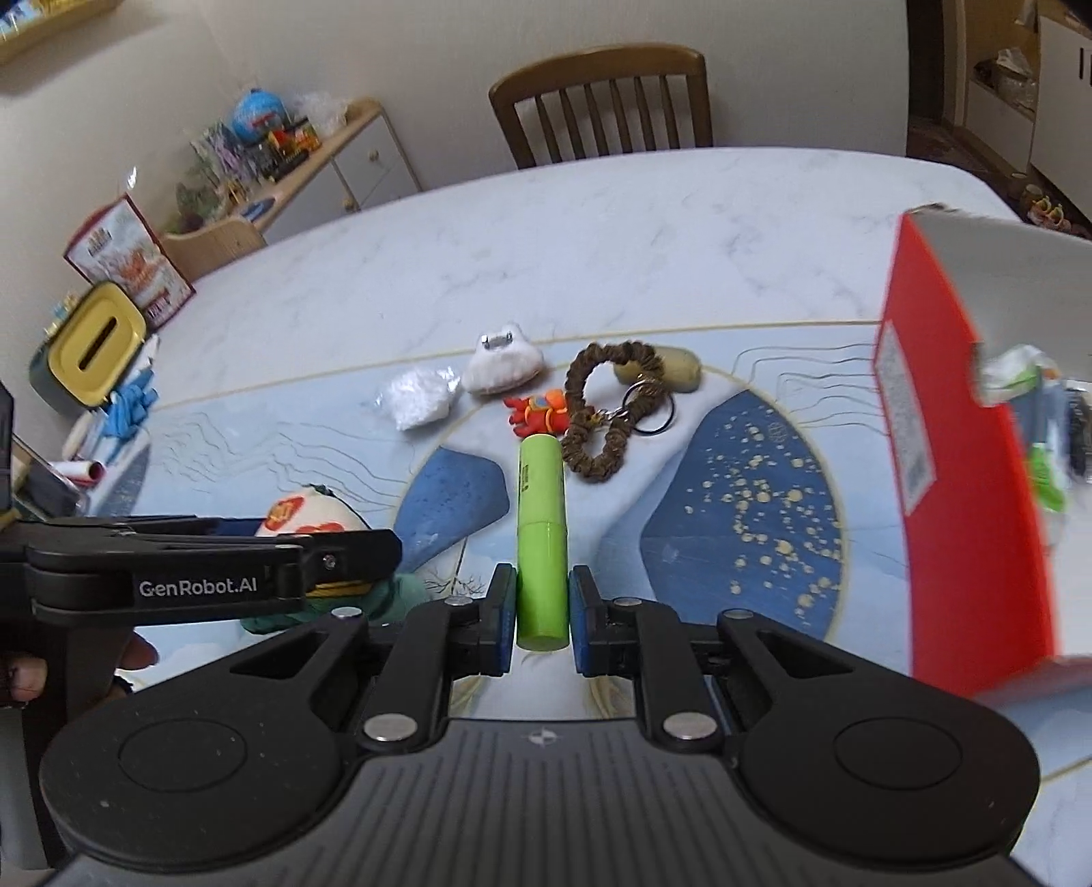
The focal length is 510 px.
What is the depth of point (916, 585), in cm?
18.0
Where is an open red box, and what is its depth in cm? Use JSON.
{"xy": [956, 444], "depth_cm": 14.9}
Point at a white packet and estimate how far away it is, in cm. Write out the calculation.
Location: (416, 400)
Edge pixels: (409, 369), (431, 423)
Size in pixels = √((431 - 409)² + (423 - 369)²) = 58 px
True size ≈ 3.8 cm
Depth = focal length × true size / size in pixels = 510 × 3.8 / 58 = 33.4 cm
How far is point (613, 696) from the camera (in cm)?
20.9
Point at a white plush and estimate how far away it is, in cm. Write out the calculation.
Location: (501, 364)
Edge pixels: (461, 379), (534, 345)
Size in pixels = √((534 - 461)² + (379 - 345)²) = 81 px
True size ≈ 5.2 cm
Depth = focal length × true size / size in pixels = 510 × 5.2 / 81 = 32.7 cm
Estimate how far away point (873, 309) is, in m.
0.288
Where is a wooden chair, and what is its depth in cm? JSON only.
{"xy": [614, 67], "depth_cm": 81.5}
